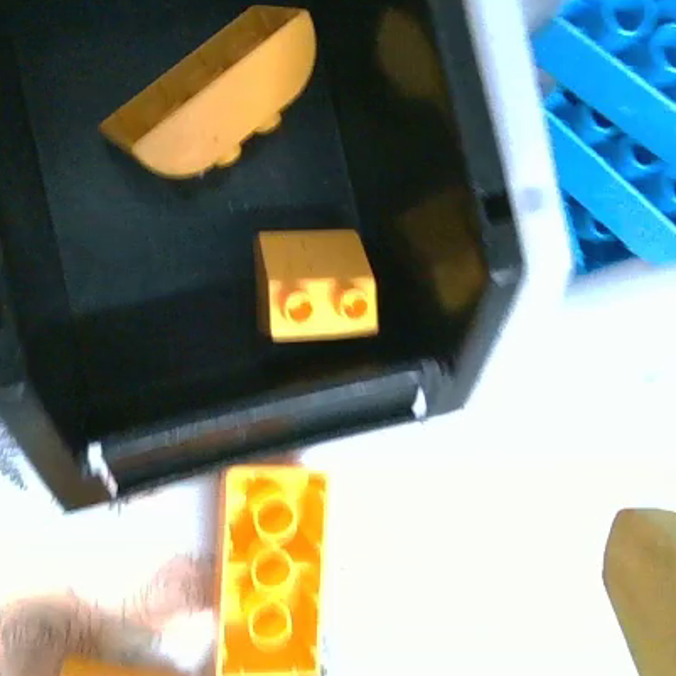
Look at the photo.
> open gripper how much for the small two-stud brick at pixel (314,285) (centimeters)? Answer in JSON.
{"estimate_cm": 3.4}
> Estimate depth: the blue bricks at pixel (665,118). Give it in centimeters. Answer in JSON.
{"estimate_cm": 16.6}
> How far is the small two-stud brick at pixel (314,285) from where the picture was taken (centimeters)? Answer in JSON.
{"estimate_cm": 18.8}
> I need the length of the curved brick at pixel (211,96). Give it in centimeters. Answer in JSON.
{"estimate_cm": 6.3}
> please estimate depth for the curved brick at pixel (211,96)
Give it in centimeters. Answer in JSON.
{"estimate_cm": 18.0}
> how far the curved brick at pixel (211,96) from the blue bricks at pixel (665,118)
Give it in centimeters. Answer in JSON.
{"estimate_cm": 11.8}
